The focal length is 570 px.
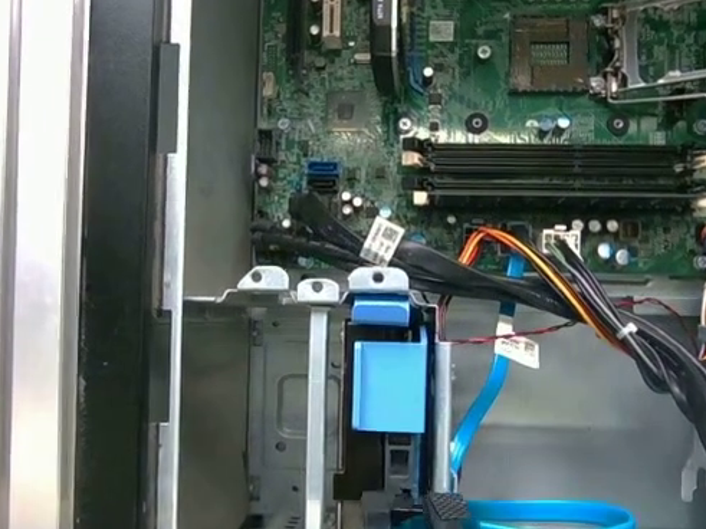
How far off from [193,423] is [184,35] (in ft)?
0.472

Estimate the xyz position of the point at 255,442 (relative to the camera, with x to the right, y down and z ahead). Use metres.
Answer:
(-0.055, 0.101, 0.320)

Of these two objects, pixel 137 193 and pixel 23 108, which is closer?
pixel 137 193

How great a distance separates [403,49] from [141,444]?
20.4 centimetres

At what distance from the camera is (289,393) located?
32.2 cm

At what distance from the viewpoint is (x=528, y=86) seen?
307 millimetres

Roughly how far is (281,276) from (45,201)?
0.250 m

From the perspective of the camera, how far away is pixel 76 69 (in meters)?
0.358

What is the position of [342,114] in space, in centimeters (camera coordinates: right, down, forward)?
(-0.5, -8.2, 31.7)

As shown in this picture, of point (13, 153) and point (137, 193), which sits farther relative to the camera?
point (13, 153)

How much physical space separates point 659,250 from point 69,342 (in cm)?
33.9

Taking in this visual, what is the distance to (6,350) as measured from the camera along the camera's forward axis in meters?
0.347

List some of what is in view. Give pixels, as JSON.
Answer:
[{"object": "metal cage", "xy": [308, 424]}]

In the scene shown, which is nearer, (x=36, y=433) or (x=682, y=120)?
(x=682, y=120)

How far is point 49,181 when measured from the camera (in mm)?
353

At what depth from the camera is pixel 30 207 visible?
0.353 meters

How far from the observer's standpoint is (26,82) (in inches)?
14.19

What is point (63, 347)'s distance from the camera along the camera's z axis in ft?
1.126
